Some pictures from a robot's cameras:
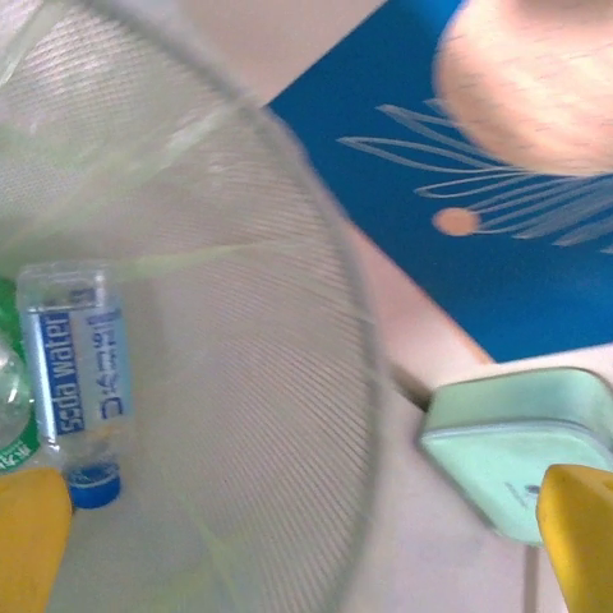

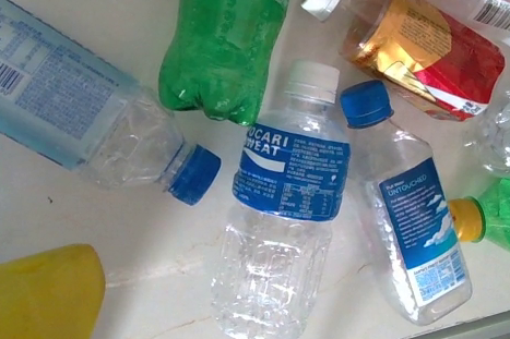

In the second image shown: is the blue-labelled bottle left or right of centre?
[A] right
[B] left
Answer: A
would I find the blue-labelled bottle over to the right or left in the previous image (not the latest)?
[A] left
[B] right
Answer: A
